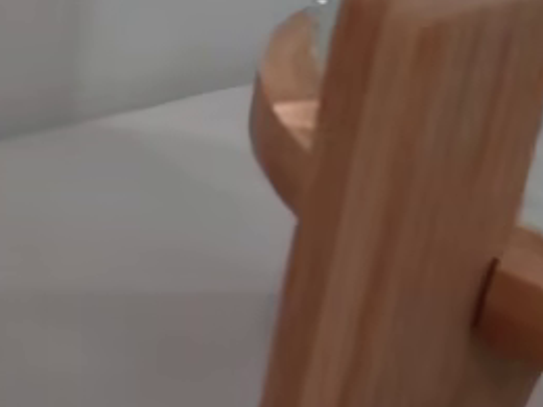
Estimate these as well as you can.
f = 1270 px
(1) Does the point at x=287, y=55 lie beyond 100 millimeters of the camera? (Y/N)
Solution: Y
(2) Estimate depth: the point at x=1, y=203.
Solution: 37.5 centimeters
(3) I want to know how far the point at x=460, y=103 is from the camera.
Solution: 15.2 centimeters
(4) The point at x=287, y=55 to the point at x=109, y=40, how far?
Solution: 21.3 centimeters
